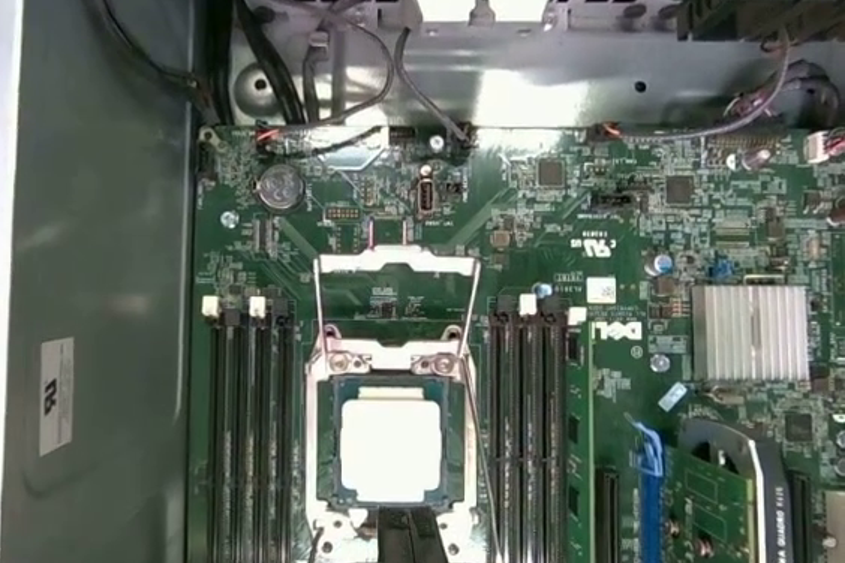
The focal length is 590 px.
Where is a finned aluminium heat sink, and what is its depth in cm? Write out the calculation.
Location: (751, 334)
Edge pixels: (694, 333), (806, 333)
Size in the image = 806 - 694 = 112 px
True size ≈ 4.6 cm
Depth = focal length * true size / size in the image = 590 * 4.6 / 112 = 24.2 cm
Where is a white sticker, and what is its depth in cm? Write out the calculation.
Location: (57, 397)
Edge pixels: (56, 340), (56, 448)
Size in the image = 448 - 340 = 108 px
True size ≈ 3.0 cm
Depth = focal length * true size / size in the image = 590 * 3.0 / 108 = 16.4 cm
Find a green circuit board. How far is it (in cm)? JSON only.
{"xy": [516, 214], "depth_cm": 26.9}
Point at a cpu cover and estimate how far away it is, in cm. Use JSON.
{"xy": [352, 261], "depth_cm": 26.6}
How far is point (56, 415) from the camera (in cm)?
16.1
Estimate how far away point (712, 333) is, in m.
0.252
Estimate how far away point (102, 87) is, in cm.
18.5
